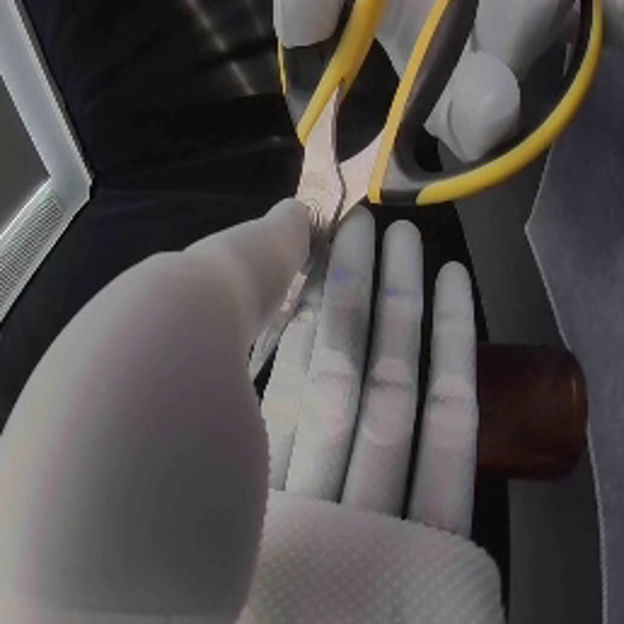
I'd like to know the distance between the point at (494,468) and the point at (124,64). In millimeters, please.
1459 mm.
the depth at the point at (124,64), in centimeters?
101.4 cm.
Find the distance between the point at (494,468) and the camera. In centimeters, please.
21.4 cm.
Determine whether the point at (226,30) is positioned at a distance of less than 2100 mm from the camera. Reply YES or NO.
YES.
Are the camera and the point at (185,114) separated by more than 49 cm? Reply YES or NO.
YES.
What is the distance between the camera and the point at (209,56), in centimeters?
103.0 cm.
